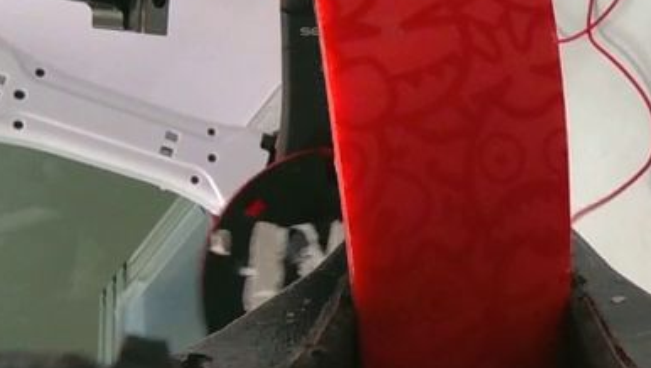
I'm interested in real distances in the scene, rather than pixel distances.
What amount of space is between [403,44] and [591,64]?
457 mm

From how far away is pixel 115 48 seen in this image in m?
0.817

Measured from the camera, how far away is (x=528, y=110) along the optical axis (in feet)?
0.319

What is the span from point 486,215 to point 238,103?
32.40 inches

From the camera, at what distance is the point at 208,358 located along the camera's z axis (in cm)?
8.1

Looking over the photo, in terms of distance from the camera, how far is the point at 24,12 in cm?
76.9

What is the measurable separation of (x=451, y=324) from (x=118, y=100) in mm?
435

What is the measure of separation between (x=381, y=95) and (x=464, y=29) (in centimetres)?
1.5

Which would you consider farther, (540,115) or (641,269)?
(641,269)

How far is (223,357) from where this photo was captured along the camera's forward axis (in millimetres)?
81

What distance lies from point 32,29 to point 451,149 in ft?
2.516

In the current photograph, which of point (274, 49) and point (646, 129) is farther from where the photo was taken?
point (274, 49)

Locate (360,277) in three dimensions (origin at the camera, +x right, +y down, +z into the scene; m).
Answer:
(0.005, 0.012, 0.096)

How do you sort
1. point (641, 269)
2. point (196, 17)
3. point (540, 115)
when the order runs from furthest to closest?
point (196, 17) → point (641, 269) → point (540, 115)

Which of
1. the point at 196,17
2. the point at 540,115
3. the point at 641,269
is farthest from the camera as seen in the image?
the point at 196,17

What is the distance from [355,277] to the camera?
97 mm

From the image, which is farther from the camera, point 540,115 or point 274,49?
point 274,49

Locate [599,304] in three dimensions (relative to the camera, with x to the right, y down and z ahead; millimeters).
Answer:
(35, 15, 89)

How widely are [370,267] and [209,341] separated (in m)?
0.021

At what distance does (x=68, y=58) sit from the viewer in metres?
0.815

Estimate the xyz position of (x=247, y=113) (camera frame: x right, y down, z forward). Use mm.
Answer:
(-91, -87, 917)

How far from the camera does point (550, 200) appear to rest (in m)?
0.097

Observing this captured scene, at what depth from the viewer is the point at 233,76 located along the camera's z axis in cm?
87.6
